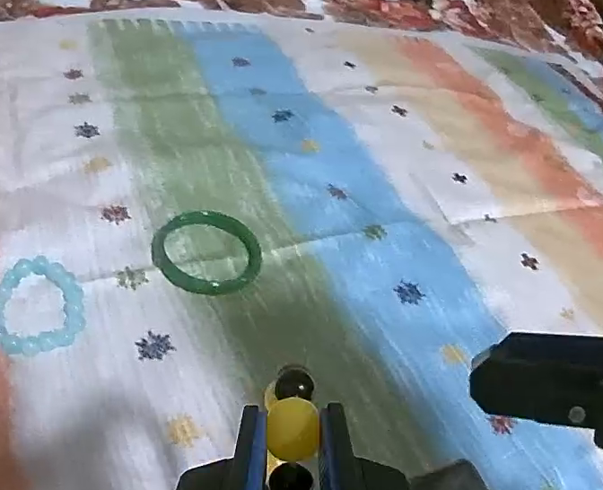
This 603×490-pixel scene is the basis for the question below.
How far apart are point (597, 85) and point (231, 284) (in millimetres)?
976

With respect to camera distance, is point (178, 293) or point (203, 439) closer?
point (203, 439)

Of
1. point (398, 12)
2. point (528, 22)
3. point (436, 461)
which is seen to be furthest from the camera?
point (528, 22)

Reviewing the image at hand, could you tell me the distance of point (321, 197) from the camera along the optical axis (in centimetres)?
45.6

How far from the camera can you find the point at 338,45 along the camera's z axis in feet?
2.35

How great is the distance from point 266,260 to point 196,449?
0.15 m

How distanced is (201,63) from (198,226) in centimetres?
26.6

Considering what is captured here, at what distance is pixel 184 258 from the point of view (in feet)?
1.22

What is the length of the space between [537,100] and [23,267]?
2.497 feet

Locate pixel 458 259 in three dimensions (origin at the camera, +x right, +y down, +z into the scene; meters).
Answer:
(0.129, 0.011, 0.441)

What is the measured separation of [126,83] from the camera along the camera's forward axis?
0.52 meters

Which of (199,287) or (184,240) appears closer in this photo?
(199,287)

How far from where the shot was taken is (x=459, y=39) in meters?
0.90

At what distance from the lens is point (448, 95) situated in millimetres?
687

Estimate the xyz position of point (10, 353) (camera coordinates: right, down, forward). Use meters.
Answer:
(-0.166, 0.059, 0.279)

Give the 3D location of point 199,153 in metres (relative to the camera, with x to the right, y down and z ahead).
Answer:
(-0.086, -0.079, 0.460)

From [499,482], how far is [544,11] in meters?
1.16

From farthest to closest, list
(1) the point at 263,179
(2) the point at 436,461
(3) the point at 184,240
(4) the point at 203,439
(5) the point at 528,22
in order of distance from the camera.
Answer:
(5) the point at 528,22, (1) the point at 263,179, (3) the point at 184,240, (2) the point at 436,461, (4) the point at 203,439

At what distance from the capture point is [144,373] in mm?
296

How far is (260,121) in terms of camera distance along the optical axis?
522mm

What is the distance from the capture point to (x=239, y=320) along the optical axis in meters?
0.34

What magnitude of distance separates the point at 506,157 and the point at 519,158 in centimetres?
2.2
